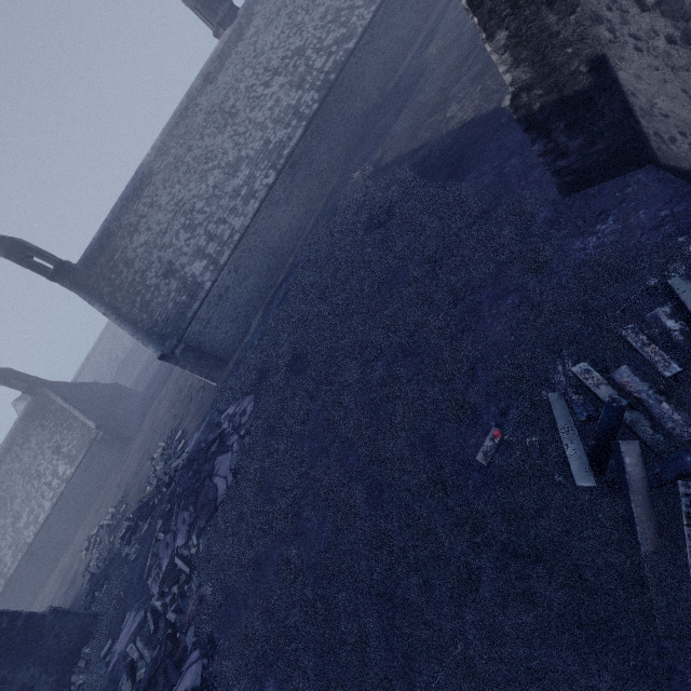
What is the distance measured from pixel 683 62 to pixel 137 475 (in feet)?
96.2

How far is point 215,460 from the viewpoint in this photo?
42.4ft

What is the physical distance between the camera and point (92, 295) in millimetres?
19938

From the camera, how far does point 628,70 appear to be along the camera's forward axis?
14.2 feet

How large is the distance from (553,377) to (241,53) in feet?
87.9

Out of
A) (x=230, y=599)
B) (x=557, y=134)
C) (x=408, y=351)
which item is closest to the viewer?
(x=557, y=134)

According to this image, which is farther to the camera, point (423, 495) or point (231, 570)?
point (231, 570)

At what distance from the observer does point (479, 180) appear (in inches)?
355

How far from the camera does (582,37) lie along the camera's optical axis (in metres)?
4.50

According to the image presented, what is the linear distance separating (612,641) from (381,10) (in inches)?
1090

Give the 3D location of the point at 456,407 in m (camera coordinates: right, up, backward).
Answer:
(1.85, -1.04, -5.77)

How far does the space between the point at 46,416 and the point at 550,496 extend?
42.3 metres

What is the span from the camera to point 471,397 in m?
5.82

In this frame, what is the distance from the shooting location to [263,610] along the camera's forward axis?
7.20m

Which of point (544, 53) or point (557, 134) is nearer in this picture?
point (544, 53)

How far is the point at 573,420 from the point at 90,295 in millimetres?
23828

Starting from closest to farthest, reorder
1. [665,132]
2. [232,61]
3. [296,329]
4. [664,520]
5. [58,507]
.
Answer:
[664,520], [665,132], [296,329], [232,61], [58,507]

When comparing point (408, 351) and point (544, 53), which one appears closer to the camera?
point (544, 53)

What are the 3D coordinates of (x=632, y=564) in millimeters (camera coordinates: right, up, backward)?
(2841, -2167, -3424)

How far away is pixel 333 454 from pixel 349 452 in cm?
47

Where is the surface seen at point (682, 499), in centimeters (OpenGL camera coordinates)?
(308, -141, -316)

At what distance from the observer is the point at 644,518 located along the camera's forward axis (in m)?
3.41

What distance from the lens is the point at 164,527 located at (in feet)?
43.3
